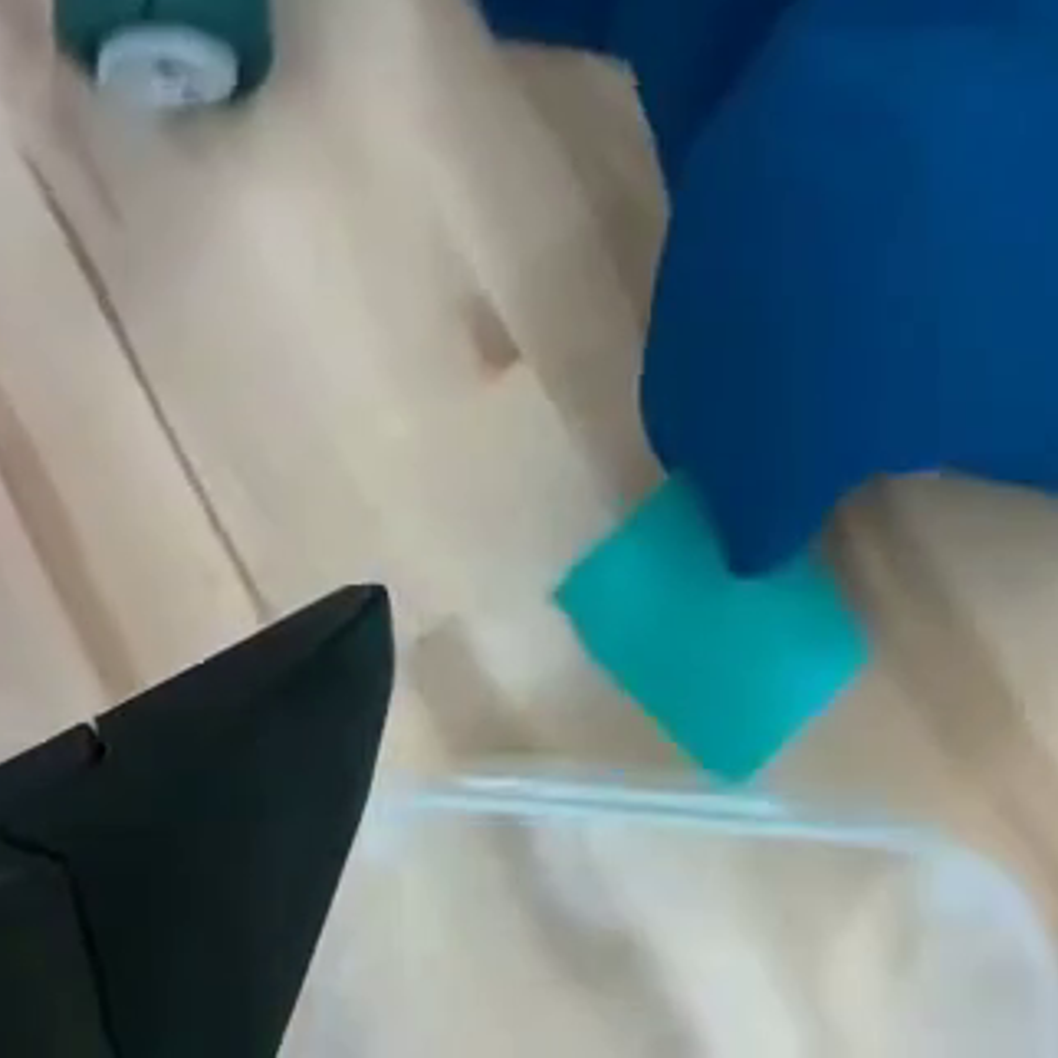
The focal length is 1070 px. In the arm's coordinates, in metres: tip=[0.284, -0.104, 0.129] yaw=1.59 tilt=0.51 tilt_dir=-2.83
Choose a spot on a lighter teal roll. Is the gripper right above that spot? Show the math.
Lighter teal roll: at (711, 629)
Where the gripper would land: (808, 625)
Gap right in the picture ≈ -0.018 m
Gap up in the picture ≈ -0.001 m
Picture right, in the arm's axes = (cos(yaw), sin(yaw)) = (cos(1.59), sin(1.59)) = (-0.019, 1.000)
Picture up, in the arm's axes = (-sin(yaw), cos(yaw)) = (-1.000, -0.019)
Move = gap right * picture right + gap up * picture up = -0.018 * (-0.019, 1.000) + (-0.001) * (-1.000, -0.019) = (0.001, -0.018) m
Goal = tip + move = (0.284, -0.104) + (0.001, -0.018) = (0.285, -0.122) m
Length of the move = sqrt(0.001^2 + (-0.018)^2) = 0.018 m
Lined up (within 0.02 m)? 0.018 < 0.02, so yes
